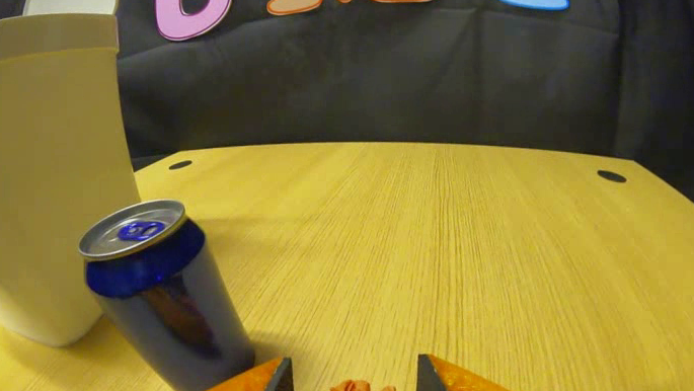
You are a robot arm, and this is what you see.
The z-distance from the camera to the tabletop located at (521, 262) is 9.3 inches.
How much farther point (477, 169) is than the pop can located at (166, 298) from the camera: 14.2 inches.
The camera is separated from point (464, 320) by 7.1 inches.
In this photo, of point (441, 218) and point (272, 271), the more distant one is point (441, 218).
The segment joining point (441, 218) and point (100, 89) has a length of 13.6 inches.
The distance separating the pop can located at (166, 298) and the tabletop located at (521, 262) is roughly 9.7 inches.
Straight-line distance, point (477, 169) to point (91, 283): 18.9 inches.
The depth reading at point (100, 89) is 8.2 inches.
